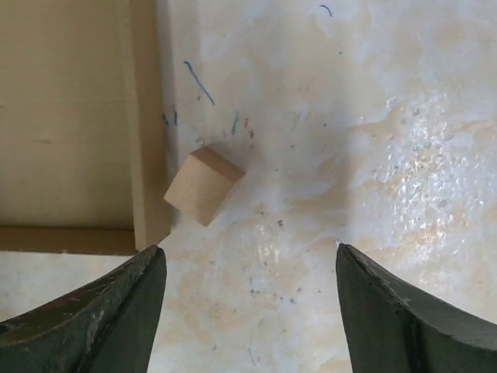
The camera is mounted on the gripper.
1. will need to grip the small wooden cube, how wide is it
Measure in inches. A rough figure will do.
1 inch
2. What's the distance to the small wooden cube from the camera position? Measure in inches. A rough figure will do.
7 inches
